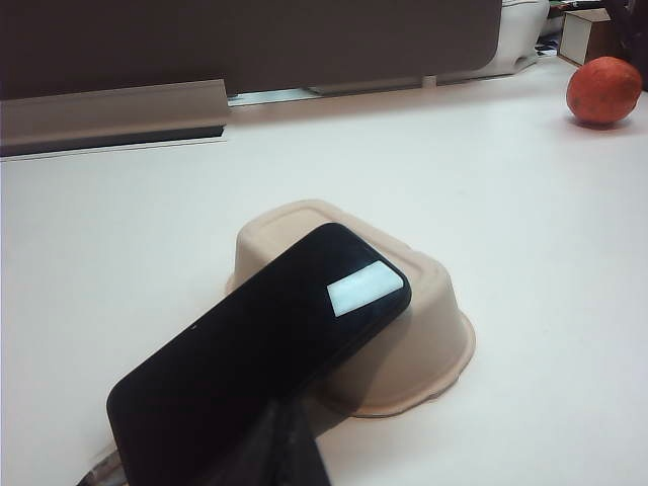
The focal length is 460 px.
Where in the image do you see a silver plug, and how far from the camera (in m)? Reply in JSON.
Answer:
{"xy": [102, 468], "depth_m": 0.230}

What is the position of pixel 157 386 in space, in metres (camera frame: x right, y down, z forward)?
(-0.089, 0.075, 0.239)

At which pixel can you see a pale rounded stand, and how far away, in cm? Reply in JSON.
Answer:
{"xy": [406, 333], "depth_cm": 24.6}

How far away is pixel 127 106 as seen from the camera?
70.8 cm

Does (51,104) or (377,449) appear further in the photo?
(51,104)

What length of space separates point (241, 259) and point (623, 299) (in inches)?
10.34

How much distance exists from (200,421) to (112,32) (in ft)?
2.160

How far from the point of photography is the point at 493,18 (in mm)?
709

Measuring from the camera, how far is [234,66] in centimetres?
72.0

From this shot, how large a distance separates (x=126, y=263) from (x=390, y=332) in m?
0.263

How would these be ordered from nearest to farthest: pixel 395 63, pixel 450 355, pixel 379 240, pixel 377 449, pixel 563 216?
pixel 377 449 < pixel 450 355 < pixel 379 240 < pixel 563 216 < pixel 395 63

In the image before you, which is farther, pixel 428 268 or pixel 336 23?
pixel 336 23

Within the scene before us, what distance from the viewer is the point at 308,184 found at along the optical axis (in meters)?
0.500

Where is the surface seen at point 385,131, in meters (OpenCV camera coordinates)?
(0.074, -0.148, 0.618)

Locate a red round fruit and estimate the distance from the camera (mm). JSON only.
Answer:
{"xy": [604, 89], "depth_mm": 540}

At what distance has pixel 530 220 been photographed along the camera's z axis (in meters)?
0.405

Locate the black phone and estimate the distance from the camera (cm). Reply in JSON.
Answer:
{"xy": [253, 354], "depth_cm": 23.3}

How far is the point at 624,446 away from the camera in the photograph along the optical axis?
226 millimetres

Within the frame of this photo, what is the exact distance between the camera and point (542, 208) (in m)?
0.420

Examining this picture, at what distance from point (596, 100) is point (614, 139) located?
0.172 feet

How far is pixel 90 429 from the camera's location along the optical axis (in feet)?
0.853
